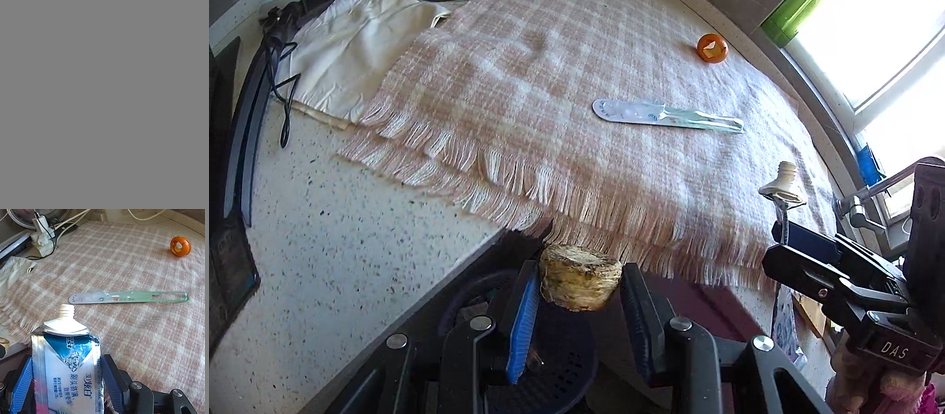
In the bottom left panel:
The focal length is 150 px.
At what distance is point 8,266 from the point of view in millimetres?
414

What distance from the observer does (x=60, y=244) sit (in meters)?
0.424

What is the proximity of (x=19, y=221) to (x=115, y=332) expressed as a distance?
618 mm

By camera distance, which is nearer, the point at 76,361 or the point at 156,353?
the point at 76,361

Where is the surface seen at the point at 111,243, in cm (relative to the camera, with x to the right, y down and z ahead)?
(3.1, -18.6, 37.8)

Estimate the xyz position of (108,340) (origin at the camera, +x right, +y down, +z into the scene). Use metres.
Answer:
(0.009, 0.041, 0.209)

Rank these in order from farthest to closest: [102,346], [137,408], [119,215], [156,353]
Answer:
[119,215]
[102,346]
[156,353]
[137,408]

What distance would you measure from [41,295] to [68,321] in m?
0.200

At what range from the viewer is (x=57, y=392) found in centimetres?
9.2

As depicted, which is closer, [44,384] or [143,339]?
[44,384]

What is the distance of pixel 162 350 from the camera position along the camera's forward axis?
0.593 feet

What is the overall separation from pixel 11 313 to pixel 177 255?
1.370ft

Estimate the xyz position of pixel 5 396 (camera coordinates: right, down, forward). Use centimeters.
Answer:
(-5.2, 4.9, 5.8)

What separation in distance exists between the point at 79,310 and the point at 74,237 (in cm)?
30.1

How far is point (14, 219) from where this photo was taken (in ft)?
1.503

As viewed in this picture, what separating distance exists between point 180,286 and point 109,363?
0.230 meters

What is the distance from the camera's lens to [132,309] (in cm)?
23.8

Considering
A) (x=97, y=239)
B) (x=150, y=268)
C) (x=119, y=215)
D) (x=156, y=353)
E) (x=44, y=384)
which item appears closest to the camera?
(x=44, y=384)

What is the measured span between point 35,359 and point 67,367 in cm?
2.5

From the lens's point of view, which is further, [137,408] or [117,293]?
[117,293]

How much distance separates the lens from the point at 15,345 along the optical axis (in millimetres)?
239

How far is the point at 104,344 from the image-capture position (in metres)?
0.206

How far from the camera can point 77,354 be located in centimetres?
10.7
